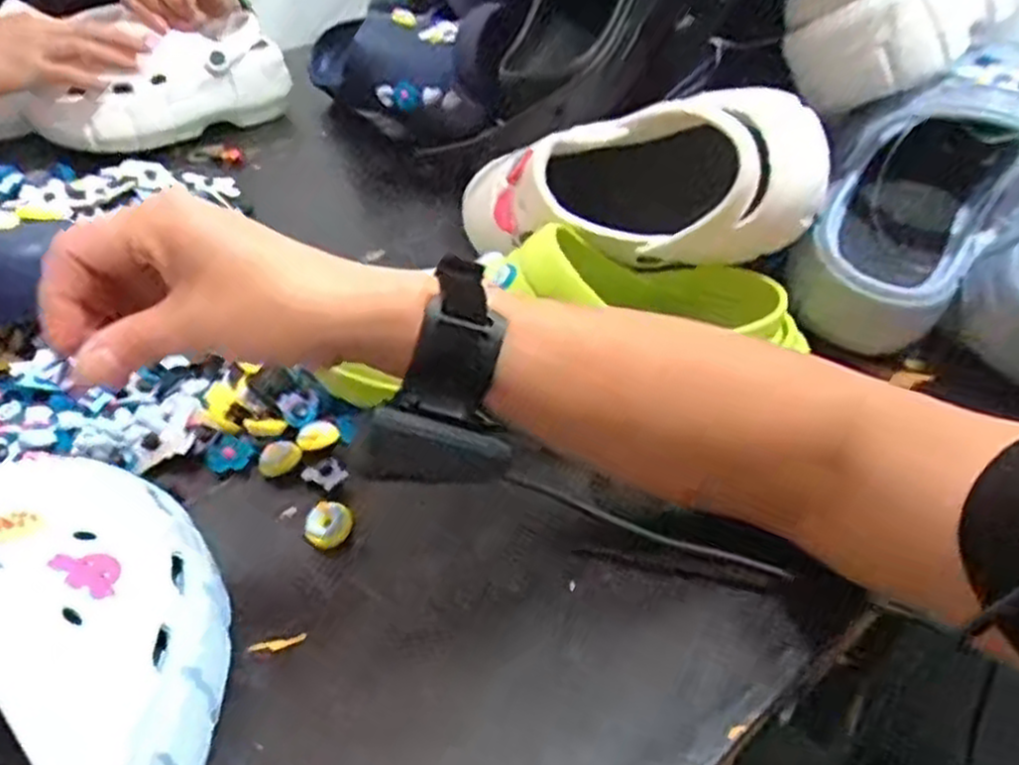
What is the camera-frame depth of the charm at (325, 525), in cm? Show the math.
Edges: (325, 500), (325, 551)
Physical size parallel to the image plane ≈ 2.6 cm
Apparent size = 551 − 500 = 51 px
Focal length ≈ 780 px
Distance = focal length × physical size ÷ apparent size = 780 × 2.6 ÷ 51 = 39.8 cm
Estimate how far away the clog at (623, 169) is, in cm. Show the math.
Edges: (461, 208), (831, 167)
Physical size parallel to the image plane ≈ 22.9 cm
Apparent size = √((831 − 461)² + (208 − 167)²) = 372 px
Distance = focal length × physical size ÷ apparent size = 780 × 22.9 ÷ 372 = 48.0 cm
